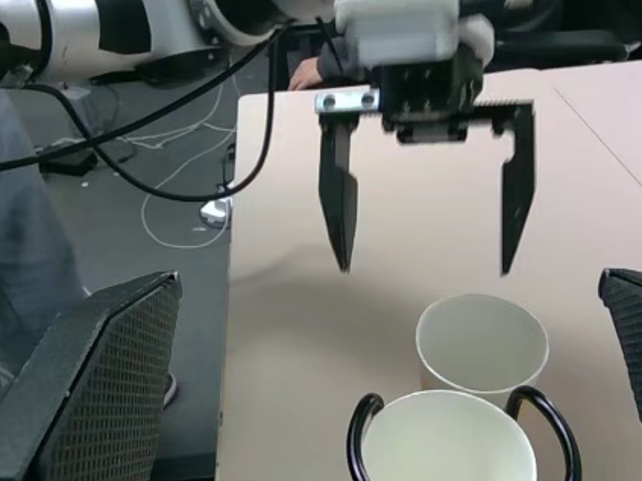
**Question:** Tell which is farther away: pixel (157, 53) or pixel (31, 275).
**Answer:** pixel (31, 275)

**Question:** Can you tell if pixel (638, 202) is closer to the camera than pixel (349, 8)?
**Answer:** nope

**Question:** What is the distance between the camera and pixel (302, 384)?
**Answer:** 406 mm

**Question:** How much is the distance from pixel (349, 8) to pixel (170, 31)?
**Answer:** 183 mm

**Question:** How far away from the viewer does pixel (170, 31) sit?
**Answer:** 374 mm

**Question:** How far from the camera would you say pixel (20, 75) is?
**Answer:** 330 mm

